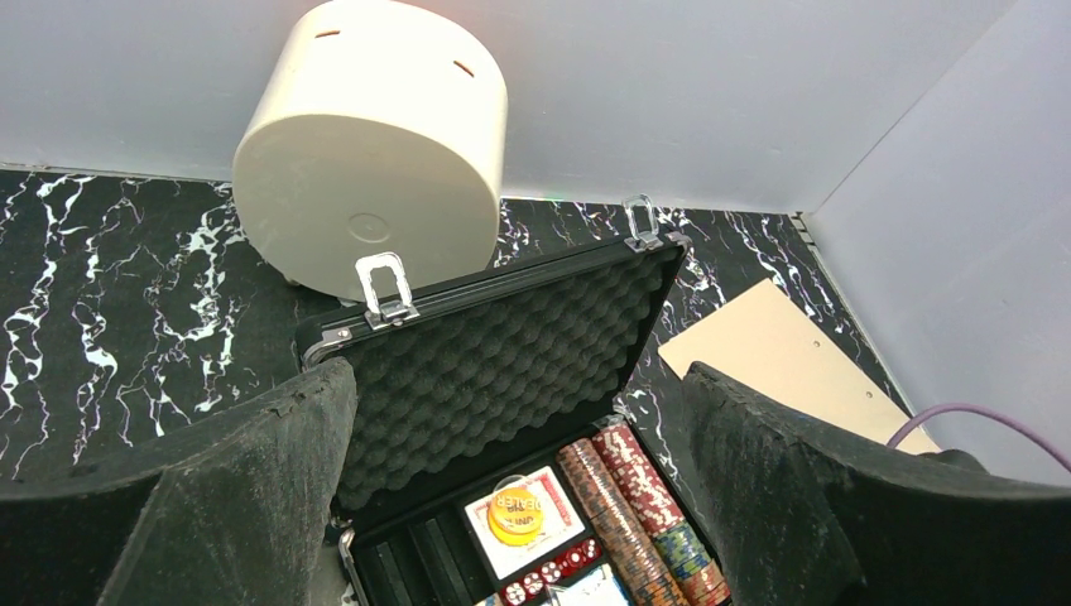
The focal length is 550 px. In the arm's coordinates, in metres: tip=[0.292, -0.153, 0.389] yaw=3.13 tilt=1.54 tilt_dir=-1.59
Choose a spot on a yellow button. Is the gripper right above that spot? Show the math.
Yellow button: pixel (515, 515)
Spot straight below the gripper: below the image
Error right in the image ≈ 0.095 m
Error up in the image ≈ 0.071 m
Image right, in the arm's axes = (cos(yaw), sin(yaw)) = (cos(3.13), sin(3.13)) = (-1.000, 0.012)
Image up, in the arm's axes = (-sin(yaw), cos(yaw)) = (-0.012, -1.000)
Move = error right × image right + error up × image up = 0.095 × (-1.000, 0.012) + 0.071 × (-0.012, -1.000) = (-0.096, -0.070) m
Target = tip + move = (0.292, -0.153) + (-0.096, -0.070) = (0.196, -0.223) m
Distance to move = √((-0.096)² + (-0.070)²) = 0.119 m
Lined up (within 0.02 m)? 0.119 ≥ 0.02, so no
